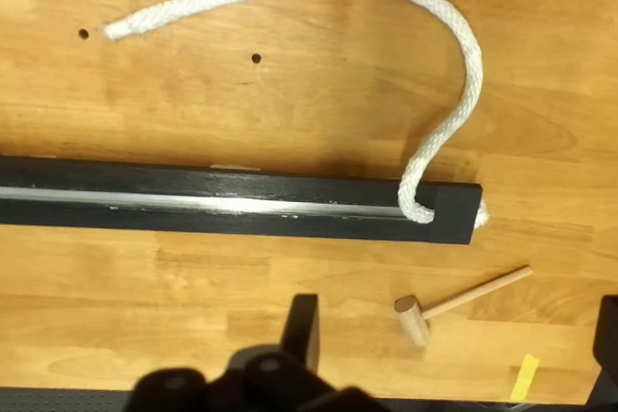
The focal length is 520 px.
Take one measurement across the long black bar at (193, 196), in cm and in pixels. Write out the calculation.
Real size ≈ 6.7 cm
Opposite edges: (192, 231), (194, 168)
Apparent size = sqrt((194 - 192)^2 + (231 - 168)^2) = 63 px
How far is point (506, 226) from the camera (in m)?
0.641
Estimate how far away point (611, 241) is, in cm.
66.8
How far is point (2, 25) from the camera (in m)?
0.480
